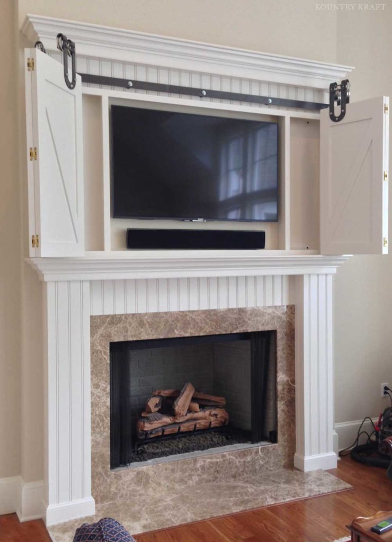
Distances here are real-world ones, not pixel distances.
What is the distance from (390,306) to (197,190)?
1726 mm

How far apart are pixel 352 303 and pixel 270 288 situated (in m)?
0.77

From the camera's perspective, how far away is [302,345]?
332cm

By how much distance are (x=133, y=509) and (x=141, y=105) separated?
6.81ft

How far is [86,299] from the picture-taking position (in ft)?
9.14

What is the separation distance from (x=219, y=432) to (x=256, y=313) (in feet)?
2.56

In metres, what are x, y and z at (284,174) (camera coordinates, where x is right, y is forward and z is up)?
(0.52, 3.26, 0.56)

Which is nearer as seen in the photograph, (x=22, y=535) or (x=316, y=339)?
(x=22, y=535)

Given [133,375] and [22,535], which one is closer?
[22,535]

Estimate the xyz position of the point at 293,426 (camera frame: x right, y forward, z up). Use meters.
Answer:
(0.59, 3.38, -0.94)

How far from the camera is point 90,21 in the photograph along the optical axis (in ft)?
9.18

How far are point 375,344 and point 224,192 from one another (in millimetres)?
1605

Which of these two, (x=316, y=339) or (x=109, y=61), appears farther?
(x=316, y=339)

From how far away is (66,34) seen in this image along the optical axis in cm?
266

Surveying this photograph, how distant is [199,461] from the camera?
10.3 feet

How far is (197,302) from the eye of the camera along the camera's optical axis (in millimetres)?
3109

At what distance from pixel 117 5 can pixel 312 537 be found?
109 inches

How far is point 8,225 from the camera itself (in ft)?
9.30

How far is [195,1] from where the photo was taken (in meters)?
3.02

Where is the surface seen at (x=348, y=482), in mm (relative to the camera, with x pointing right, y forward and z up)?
(870, 3203, -1212)

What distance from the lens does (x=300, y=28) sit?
10.8ft
